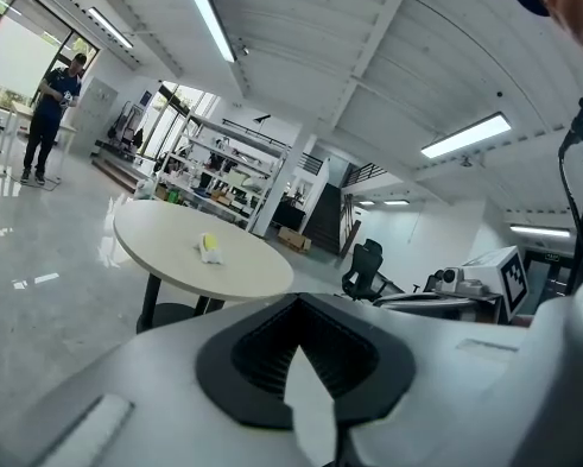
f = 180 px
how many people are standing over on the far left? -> One person is standing there.
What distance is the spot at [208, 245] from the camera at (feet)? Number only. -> 2.3
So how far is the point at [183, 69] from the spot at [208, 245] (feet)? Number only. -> 15.2
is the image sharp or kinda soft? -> It's fairly soft, with fine details in the background smeared.
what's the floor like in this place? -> It's a shiny, light grey floor that reflects the light.
